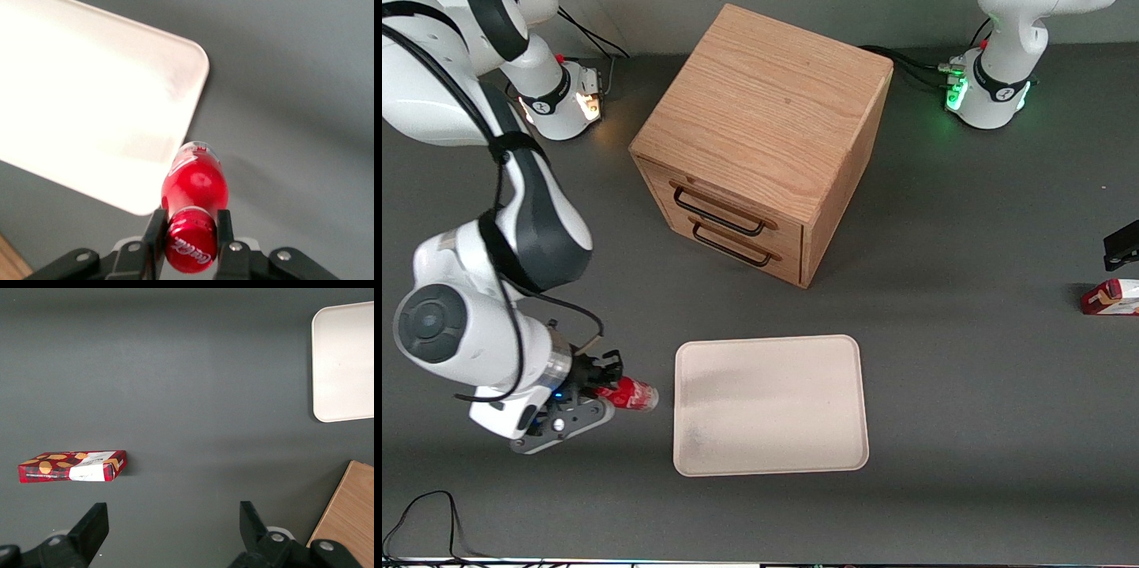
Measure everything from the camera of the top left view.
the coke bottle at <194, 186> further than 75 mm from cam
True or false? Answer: True
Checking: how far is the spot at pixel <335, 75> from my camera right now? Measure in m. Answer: Seen from the camera, the spot at pixel <335, 75> lies at a depth of 0.373 m.
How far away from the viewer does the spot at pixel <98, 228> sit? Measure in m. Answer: The spot at pixel <98, 228> has a depth from the camera of 0.453 m.
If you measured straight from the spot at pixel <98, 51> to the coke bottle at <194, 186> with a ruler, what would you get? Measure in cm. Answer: As the crow flies, the spot at pixel <98, 51> to the coke bottle at <194, 186> is 31.4 cm.
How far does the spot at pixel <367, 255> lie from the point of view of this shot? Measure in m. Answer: From the lens, the spot at pixel <367, 255> is about 0.397 m away.
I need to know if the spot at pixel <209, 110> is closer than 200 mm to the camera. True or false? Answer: False
